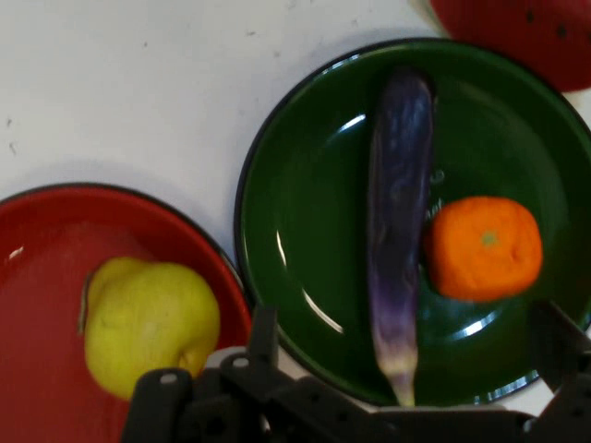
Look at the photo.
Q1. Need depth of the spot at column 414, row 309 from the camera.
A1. 31.9cm

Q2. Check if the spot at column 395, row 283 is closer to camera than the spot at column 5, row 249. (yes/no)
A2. Yes

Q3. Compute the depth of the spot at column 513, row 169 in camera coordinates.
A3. 36.2cm

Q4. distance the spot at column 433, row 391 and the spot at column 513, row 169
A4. 15.0cm

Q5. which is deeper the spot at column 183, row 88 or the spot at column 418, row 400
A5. The spot at column 183, row 88

